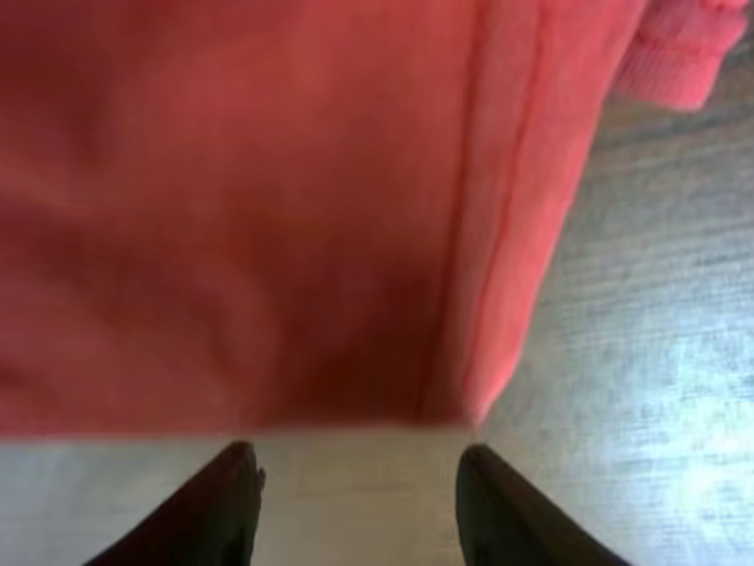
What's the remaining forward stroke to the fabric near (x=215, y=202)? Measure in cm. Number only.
3.7
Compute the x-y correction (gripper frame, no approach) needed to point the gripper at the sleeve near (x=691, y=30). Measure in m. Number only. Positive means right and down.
0.059, -0.074
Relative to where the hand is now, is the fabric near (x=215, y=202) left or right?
left
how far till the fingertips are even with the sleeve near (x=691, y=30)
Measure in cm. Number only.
2.8
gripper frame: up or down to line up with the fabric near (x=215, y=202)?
up
